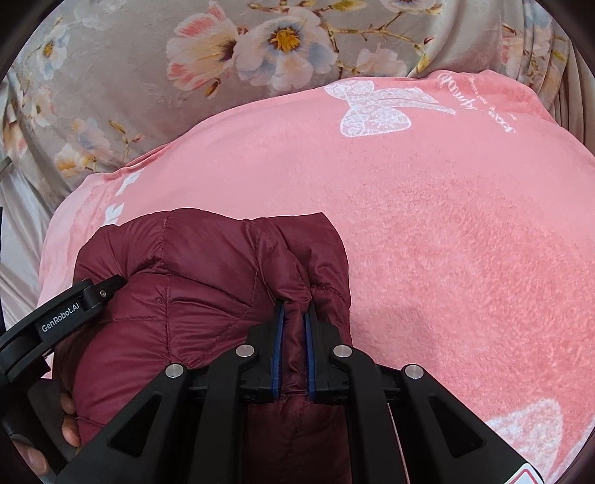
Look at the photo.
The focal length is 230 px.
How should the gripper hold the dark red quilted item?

Grip a fold gently, without snagging it

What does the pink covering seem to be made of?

Soft, plush fabric

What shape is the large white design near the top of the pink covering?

It is shaped like a bow with trailing ribbon ends.

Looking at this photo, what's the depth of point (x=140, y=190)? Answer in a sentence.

The depth of point (x=140, y=190) is 413 millimeters.

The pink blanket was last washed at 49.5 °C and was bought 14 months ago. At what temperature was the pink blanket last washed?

The pink blanket was last washed at 49.5 °C.

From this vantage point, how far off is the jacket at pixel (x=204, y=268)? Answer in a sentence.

Measured from the camera, the jacket at pixel (x=204, y=268) is 124 millimeters away.

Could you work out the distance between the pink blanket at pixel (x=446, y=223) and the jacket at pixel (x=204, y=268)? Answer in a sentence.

The segment joining the pink blanket at pixel (x=446, y=223) and the jacket at pixel (x=204, y=268) has a length of 177 millimeters.

